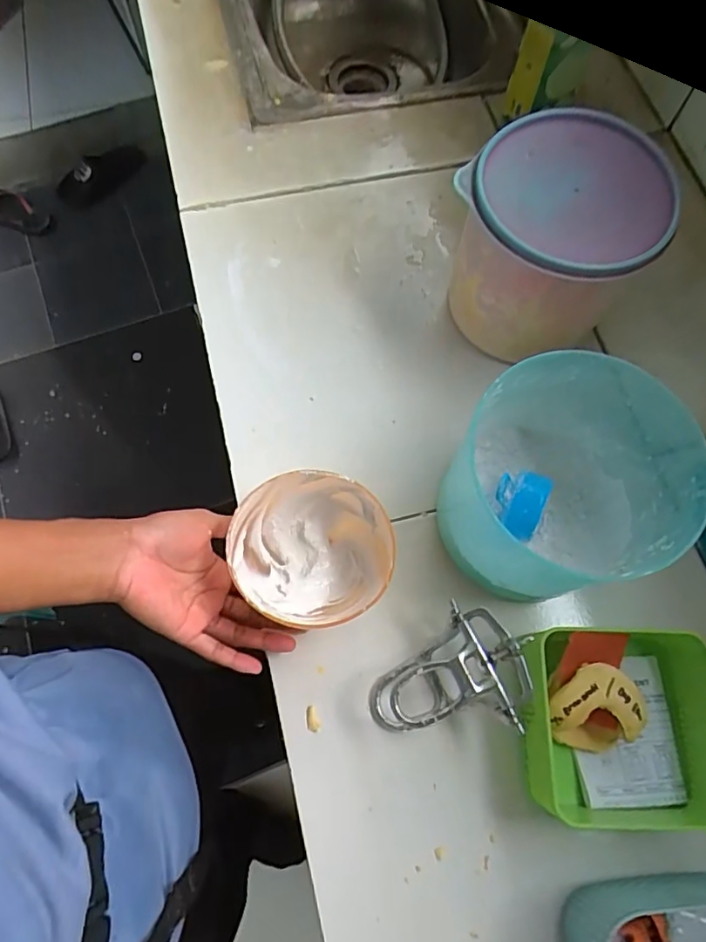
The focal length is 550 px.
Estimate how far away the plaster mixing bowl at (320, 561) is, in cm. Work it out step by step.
Opposite edges: (225, 550), (395, 550)
Actual size ~ 13.5 cm
Size in pixels = 395 - 225 = 170 px
Depth = focal length * actual size / size in pixels = 550 * 13.5 / 170 = 43.7 cm
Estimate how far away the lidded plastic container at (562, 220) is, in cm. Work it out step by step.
Opposite edges: (567, 106), (566, 348)
Actual size ~ 22.6 cm
Size in pixels = sqrt((567 - 566)**2 + (348 - 106)**2) = 242 px
Depth = focal length * actual size / size in pixels = 550 * 22.6 / 242 = 51.4 cm
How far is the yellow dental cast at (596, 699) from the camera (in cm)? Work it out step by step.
Opposite edges: (549, 707), (645, 708)
Actual size ~ 7.3 cm
Size in pixels = sqrt((645 - 549)**2 + (708 - 707)**2) = 96 px
Depth = focal length * actual size / size in pixels = 550 * 7.3 / 96 = 41.8 cm
